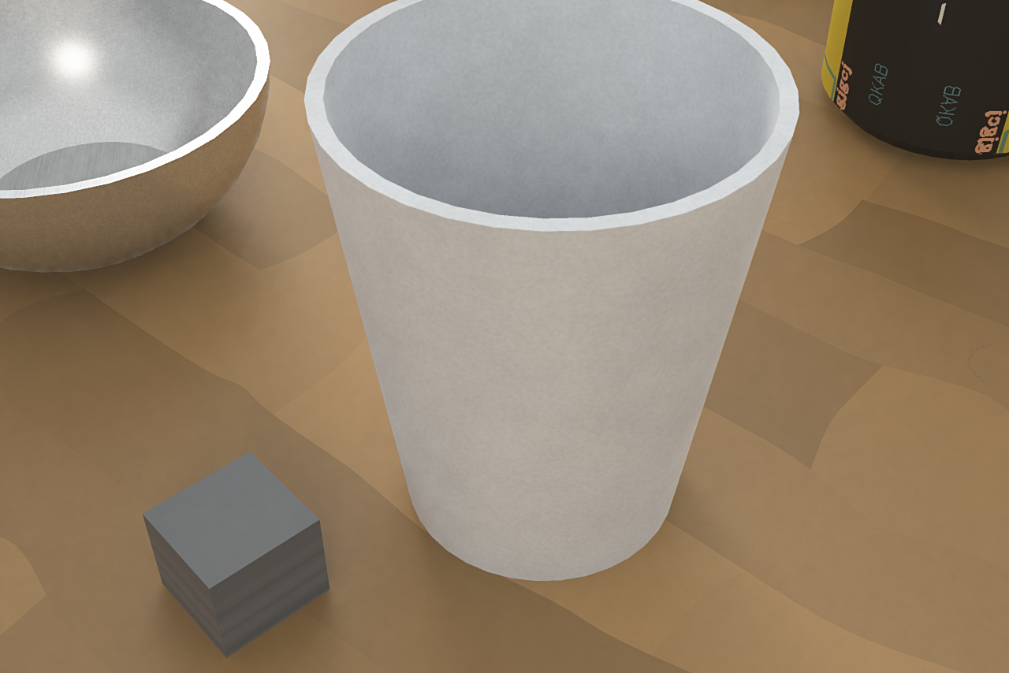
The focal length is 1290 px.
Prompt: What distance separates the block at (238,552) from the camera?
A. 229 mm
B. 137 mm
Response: A

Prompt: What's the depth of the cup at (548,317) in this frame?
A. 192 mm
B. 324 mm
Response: A

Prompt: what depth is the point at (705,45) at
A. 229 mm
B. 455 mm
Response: A

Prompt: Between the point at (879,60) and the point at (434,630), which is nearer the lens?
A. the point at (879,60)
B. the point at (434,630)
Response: B

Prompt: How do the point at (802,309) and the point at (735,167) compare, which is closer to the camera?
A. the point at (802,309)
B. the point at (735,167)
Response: B

